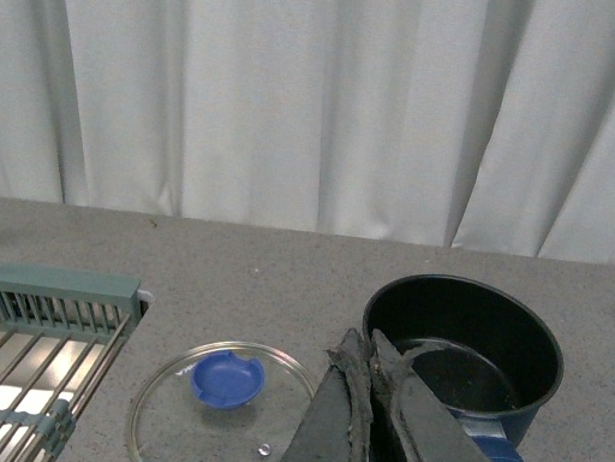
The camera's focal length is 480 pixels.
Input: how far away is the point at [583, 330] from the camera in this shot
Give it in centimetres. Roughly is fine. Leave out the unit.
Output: 56
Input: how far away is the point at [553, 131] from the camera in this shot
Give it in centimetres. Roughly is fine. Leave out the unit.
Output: 60
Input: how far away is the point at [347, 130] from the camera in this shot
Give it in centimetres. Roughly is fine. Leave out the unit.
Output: 64
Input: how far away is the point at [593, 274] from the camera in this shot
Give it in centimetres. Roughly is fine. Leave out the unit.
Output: 66
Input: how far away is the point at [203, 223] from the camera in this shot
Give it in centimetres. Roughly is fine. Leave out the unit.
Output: 72
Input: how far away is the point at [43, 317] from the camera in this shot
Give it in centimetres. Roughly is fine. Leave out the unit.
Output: 61
